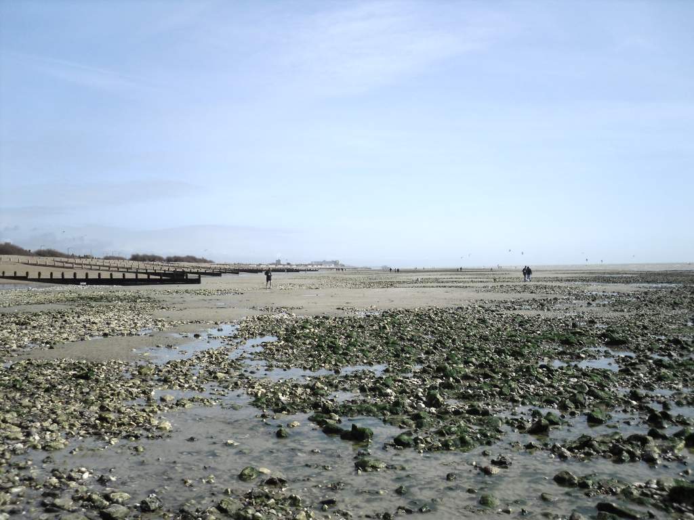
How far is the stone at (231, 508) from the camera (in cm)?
740.0
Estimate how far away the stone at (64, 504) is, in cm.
737.9
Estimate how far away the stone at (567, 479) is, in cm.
829.7
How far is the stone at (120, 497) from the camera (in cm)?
760.2
